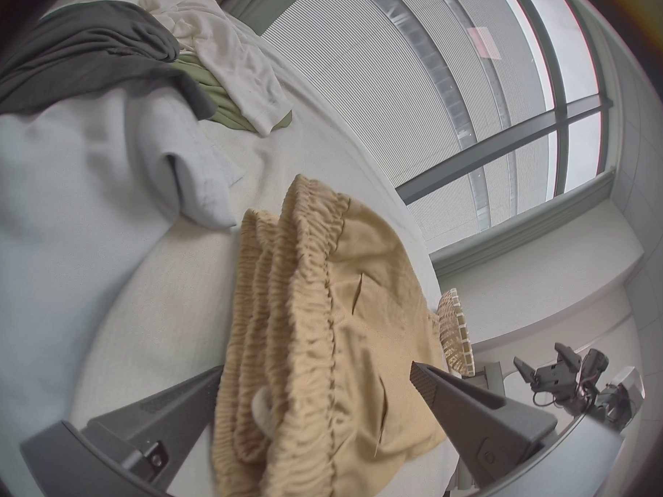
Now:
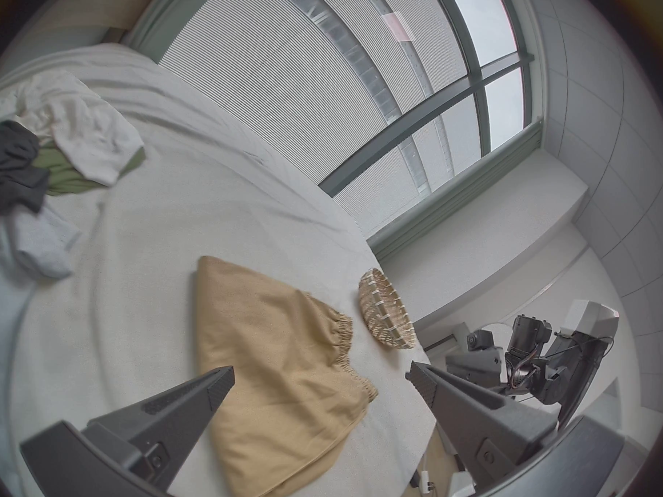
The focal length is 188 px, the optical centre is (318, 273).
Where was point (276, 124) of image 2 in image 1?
[368, 121]
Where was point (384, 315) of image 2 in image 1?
[464, 338]
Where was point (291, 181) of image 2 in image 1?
[384, 183]
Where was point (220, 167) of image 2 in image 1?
[344, 154]
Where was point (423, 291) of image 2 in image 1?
[470, 320]
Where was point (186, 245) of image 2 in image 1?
hidden
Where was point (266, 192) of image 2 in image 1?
[376, 190]
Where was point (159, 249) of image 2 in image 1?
hidden
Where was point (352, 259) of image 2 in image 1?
[427, 274]
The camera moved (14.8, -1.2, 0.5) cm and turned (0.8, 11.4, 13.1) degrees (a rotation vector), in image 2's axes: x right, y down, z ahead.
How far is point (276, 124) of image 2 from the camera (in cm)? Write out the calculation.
In image 1: (368, 121)
Lens distortion: too large to triangulate
Depth ≈ 92.1 cm
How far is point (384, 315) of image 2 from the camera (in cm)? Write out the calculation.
In image 1: (464, 338)
Lens distortion: too large to triangulate
Depth ≈ 44.5 cm
